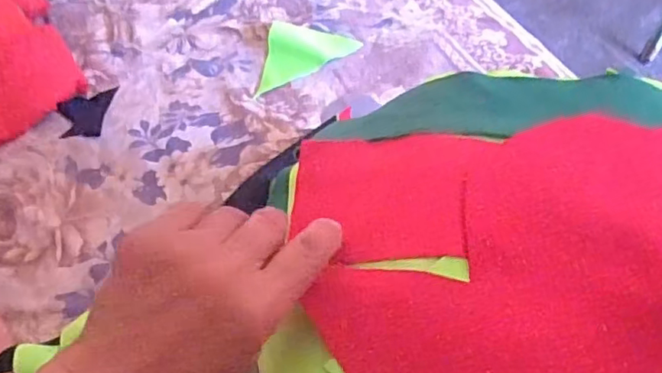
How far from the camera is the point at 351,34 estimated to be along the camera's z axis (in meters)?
0.94

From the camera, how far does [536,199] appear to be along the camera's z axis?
311 millimetres

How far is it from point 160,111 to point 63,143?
0.14 meters

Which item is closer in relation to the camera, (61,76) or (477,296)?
(477,296)

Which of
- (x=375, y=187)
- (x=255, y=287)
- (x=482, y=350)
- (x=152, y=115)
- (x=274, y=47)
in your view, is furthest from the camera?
(x=274, y=47)

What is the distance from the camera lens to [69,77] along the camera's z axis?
0.84 metres

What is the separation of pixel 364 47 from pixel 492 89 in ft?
1.80

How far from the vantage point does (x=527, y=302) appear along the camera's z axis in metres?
0.27

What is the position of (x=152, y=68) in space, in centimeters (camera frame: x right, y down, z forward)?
(-27.4, -18.1, 89.5)

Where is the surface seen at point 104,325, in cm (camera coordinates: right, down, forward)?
(-9.2, 5.7, 23.6)

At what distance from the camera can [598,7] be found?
191.7cm

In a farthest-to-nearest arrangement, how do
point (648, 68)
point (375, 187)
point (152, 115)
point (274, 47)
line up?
1. point (648, 68)
2. point (274, 47)
3. point (152, 115)
4. point (375, 187)

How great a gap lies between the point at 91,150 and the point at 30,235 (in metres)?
0.14

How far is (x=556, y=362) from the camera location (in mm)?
261

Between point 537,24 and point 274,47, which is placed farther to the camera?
point 537,24

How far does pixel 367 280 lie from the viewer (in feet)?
0.94

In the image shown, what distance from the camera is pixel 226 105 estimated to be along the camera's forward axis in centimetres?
83.4

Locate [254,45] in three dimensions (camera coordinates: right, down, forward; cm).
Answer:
(-12.2, -22.4, 92.7)

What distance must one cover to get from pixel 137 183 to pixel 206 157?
0.09 meters

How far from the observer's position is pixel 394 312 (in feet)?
0.92

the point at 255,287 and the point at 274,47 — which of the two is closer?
the point at 255,287

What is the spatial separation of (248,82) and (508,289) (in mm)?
661
